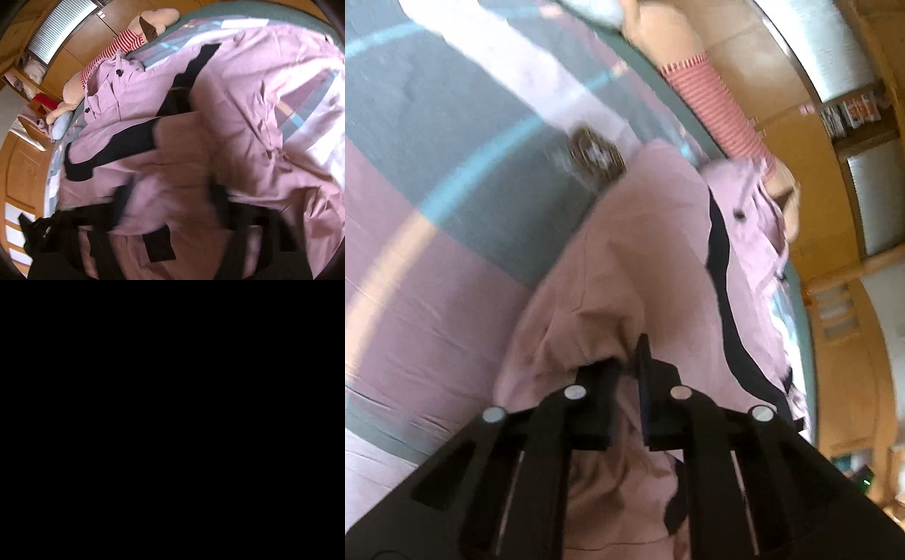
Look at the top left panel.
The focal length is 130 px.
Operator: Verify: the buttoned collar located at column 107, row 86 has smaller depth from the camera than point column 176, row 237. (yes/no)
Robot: no
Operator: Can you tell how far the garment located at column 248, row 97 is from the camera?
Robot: Looks like 12.5 cm.
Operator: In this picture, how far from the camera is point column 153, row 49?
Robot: About 44.6 cm from the camera.
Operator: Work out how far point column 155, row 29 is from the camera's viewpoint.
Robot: I'd estimate 57.5 cm.
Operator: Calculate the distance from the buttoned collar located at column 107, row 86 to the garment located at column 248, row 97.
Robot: It's about 35.0 cm.
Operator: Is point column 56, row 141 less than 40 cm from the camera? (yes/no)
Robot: no
